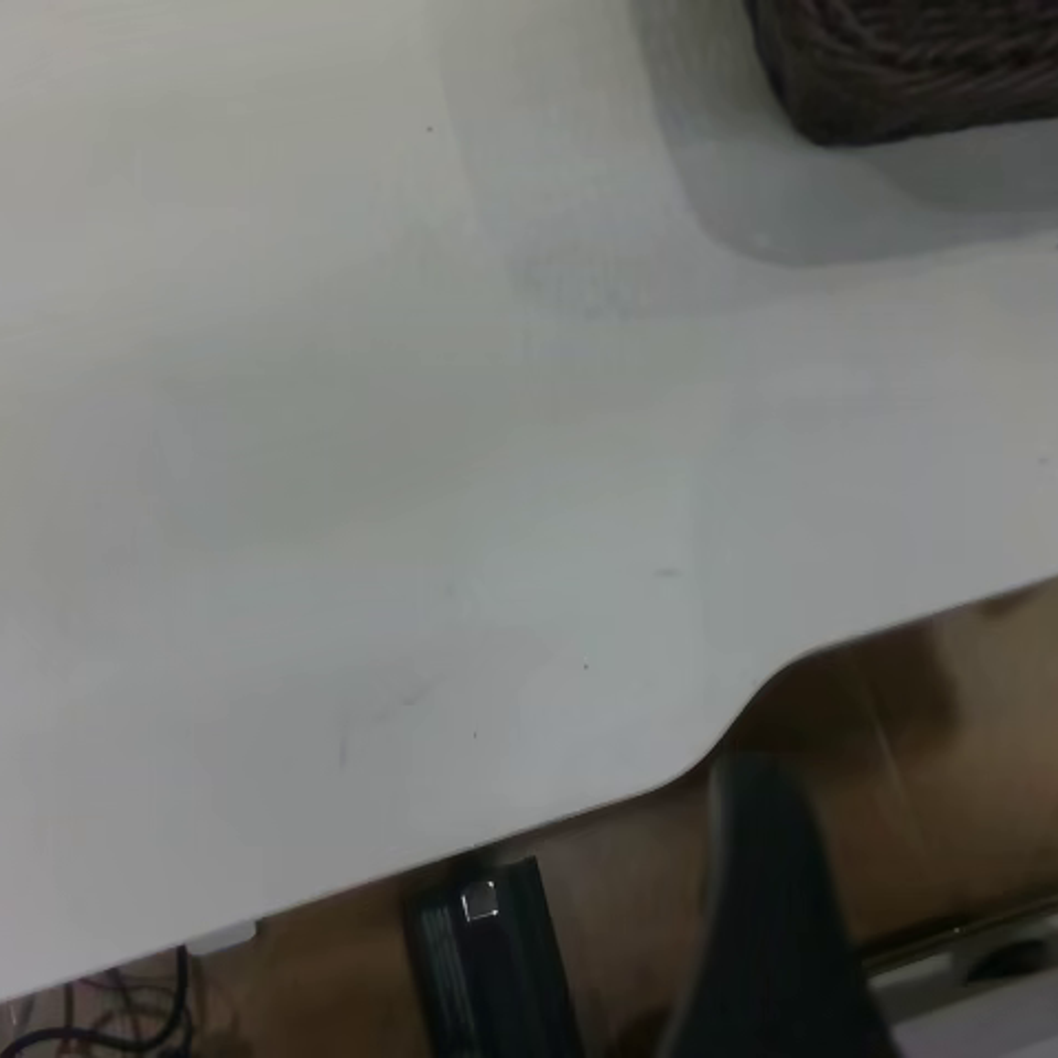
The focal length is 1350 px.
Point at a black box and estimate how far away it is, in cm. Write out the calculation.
Location: (488, 970)
Edges: (419, 989), (560, 954)
Span in pixels = sqrt((560 - 419)^2 + (989 - 954)^2) = 145 px
Real span ≈ 12.2 cm
Depth = focal length * real span / span in pixels = 1350 * 12.2 / 145 = 113.6 cm
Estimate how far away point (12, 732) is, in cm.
39.6
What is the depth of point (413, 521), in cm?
41.7
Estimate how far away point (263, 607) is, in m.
0.41
